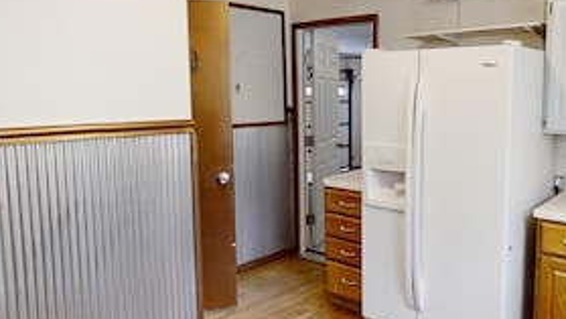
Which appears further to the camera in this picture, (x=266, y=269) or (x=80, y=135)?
(x=266, y=269)

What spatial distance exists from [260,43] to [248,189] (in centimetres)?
119

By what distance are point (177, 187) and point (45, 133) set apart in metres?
0.63

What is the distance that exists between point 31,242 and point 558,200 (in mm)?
2455

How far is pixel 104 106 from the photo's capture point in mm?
2227

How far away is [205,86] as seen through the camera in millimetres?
3178

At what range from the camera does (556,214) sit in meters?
2.18

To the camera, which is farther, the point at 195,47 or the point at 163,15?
the point at 195,47

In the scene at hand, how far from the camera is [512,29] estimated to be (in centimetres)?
267

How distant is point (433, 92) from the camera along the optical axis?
2.44 m

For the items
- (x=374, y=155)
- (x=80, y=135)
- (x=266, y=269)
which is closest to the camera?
(x=80, y=135)

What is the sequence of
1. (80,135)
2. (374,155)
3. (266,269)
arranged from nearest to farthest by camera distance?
(80,135), (374,155), (266,269)

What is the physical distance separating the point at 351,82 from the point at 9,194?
4.43m

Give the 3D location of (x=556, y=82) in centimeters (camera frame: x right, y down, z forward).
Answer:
(146, -41, 236)

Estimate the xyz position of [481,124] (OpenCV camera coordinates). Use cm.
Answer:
(99, -17, 226)

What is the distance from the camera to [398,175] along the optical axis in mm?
2887

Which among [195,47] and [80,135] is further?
[195,47]

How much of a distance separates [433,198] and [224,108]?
4.76 feet

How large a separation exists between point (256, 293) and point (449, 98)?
2064 mm

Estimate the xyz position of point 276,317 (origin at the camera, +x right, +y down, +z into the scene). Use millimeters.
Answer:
(-1, 1016, 3255)

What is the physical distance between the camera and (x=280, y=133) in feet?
13.9

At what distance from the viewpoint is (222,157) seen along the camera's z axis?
130 inches

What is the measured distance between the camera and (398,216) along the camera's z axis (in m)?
2.73
